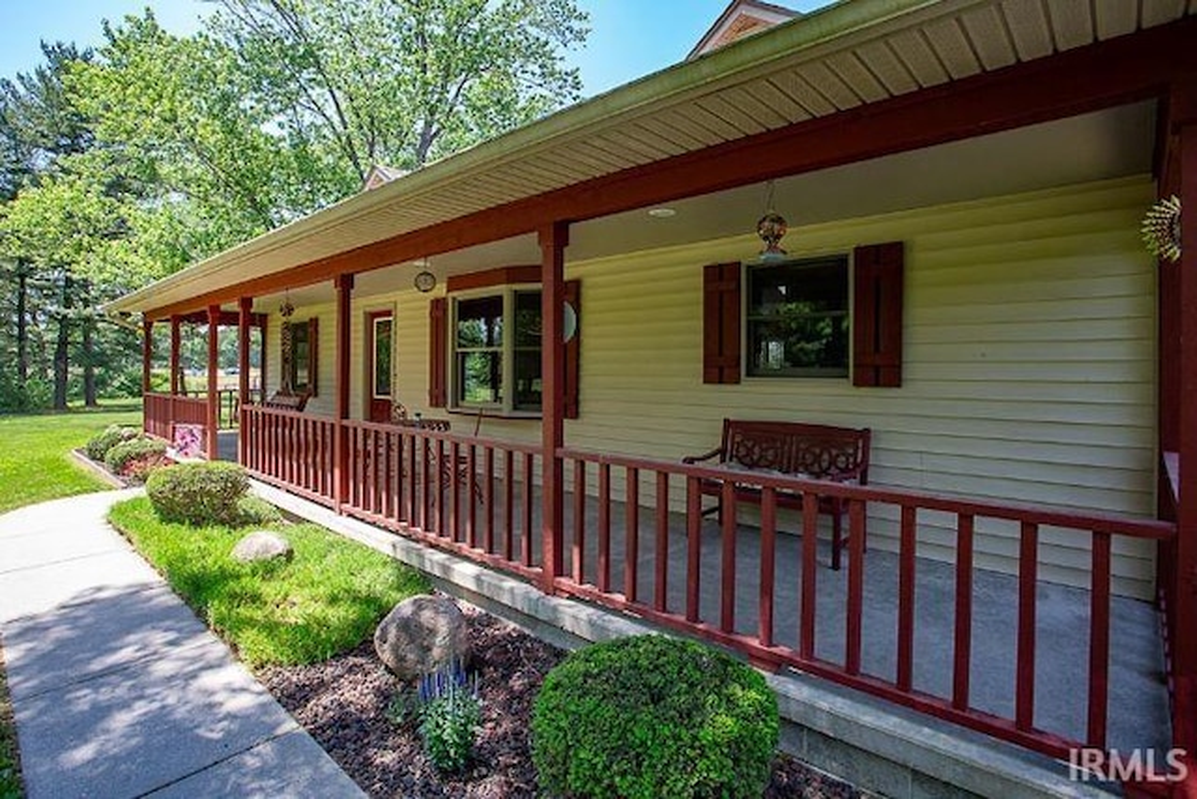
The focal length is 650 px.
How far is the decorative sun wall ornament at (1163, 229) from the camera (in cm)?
218.6
